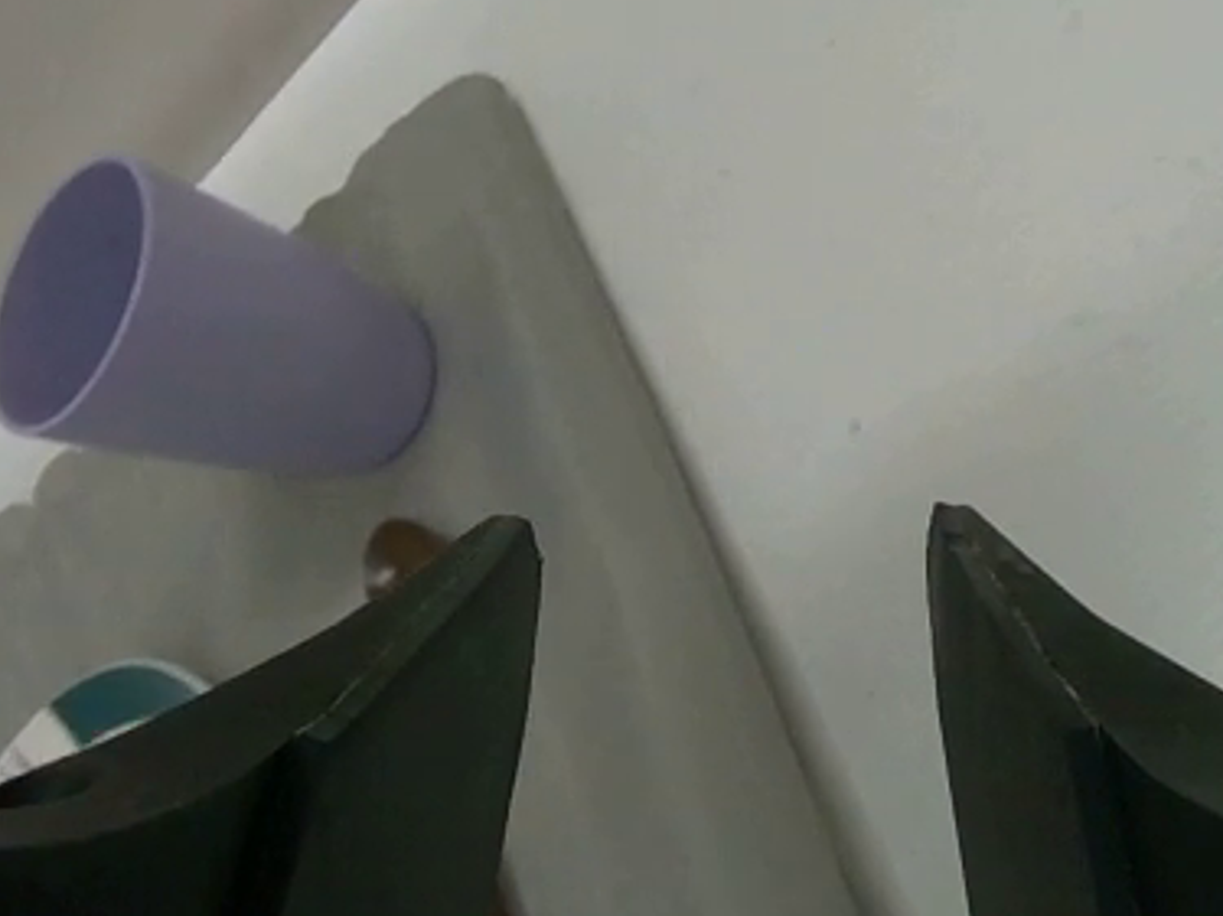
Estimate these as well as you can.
From the image, the width of the cup seen at (171, 330) is estimated at 6.9 centimeters.
The cup seen at (171, 330) is at a depth of 31.6 centimeters.
